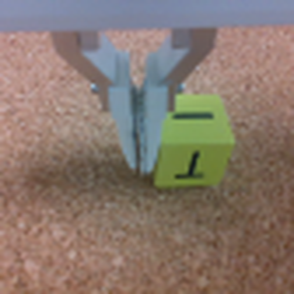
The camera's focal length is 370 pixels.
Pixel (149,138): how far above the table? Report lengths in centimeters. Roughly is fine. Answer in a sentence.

Measured up from the table, pixel (149,138) is at 4 centimetres.

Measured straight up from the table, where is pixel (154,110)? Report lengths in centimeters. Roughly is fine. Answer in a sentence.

Relative to the table, the height of pixel (154,110) is 5 centimetres.

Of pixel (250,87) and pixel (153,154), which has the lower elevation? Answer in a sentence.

The one that's lower is pixel (250,87).

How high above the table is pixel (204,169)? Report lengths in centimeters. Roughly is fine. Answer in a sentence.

Pixel (204,169) is 2 centimetres above the table.

